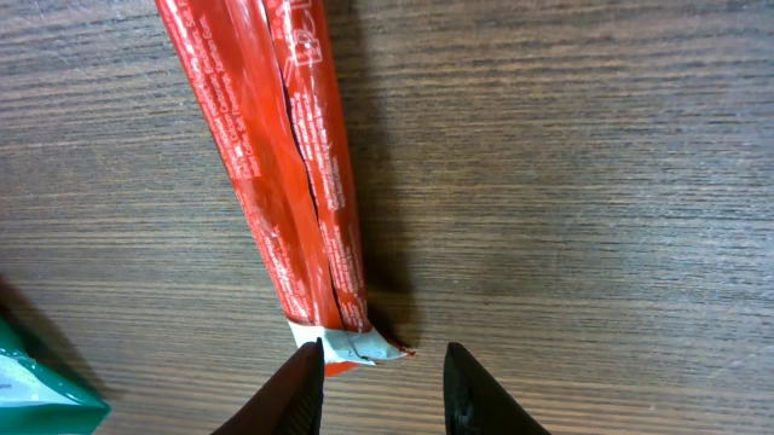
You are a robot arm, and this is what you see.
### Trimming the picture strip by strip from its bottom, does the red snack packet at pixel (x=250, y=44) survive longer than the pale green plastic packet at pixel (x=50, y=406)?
yes

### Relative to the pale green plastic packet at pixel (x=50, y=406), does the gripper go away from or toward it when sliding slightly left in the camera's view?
toward

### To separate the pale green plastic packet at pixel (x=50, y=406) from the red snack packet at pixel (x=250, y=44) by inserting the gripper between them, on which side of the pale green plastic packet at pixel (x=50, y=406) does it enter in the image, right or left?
right

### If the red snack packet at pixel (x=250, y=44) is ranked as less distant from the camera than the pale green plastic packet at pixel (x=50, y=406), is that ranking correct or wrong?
correct

